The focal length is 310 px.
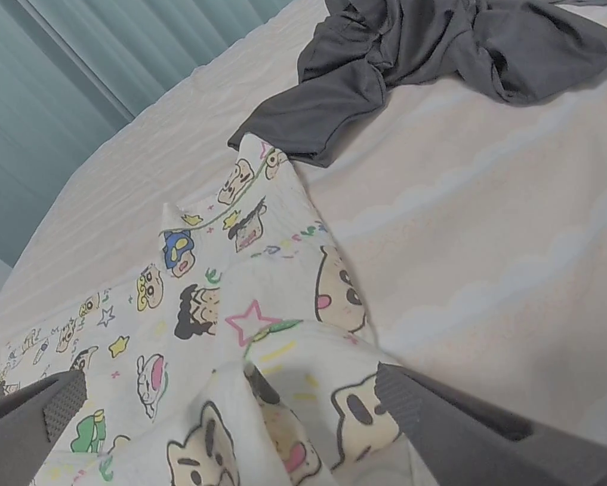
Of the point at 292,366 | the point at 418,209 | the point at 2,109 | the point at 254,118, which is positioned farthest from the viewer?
the point at 2,109

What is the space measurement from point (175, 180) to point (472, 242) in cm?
38.3

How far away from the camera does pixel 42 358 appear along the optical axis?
0.287 m

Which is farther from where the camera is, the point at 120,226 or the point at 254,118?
the point at 120,226

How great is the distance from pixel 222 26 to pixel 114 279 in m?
1.274

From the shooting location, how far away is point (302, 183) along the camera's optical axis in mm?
258

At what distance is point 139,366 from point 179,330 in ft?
0.170

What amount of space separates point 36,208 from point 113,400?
199.4cm

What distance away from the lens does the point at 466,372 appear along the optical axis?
129 millimetres

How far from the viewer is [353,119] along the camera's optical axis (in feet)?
0.841

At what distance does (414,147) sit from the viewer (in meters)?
0.224

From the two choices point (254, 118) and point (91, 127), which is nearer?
point (254, 118)

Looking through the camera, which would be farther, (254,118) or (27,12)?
(27,12)

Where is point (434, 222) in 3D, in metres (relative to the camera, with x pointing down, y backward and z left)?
(-0.011, -0.182, -0.078)

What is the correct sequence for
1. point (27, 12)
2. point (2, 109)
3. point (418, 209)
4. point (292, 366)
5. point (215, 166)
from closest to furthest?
point (292, 366), point (418, 209), point (215, 166), point (27, 12), point (2, 109)

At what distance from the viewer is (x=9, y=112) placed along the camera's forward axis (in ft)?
3.388

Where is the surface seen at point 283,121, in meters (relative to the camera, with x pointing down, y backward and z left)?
(-0.116, -0.286, 0.016)

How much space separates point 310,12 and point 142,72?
911 millimetres

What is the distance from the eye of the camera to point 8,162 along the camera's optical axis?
1.204 m

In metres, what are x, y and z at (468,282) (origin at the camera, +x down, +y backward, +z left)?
(0.020, -0.152, -0.084)

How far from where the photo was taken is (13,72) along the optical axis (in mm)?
916

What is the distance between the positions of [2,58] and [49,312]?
4.931 feet

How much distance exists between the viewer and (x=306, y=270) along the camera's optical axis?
17.3cm
